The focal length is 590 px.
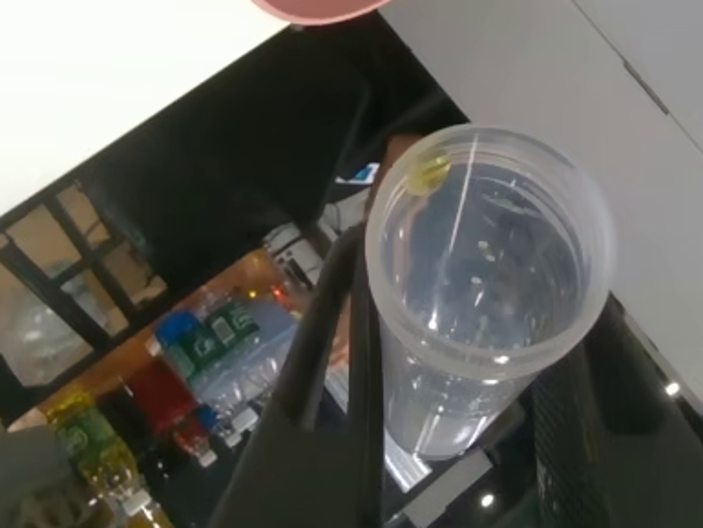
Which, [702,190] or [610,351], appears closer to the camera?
[610,351]

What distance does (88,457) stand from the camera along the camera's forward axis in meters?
0.832

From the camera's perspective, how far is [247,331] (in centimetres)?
90.1

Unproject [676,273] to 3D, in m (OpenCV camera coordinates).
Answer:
(0.269, 0.008, 0.468)

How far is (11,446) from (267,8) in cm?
227.2

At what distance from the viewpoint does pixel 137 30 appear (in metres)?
0.292

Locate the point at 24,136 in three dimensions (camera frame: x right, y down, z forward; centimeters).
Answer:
(-16.0, -6.3, 30.5)

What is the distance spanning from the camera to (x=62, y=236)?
143.0cm

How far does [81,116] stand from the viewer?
0.320m

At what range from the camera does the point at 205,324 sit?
0.883 metres

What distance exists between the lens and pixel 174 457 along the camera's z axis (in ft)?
2.932

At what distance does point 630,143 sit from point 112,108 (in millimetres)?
348

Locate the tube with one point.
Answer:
[484, 282]

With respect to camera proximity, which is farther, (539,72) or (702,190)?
(539,72)

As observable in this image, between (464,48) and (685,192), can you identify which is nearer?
(685,192)

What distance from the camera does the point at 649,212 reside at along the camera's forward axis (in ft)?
1.492

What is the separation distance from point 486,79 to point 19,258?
654mm

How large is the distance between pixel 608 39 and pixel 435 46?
260mm
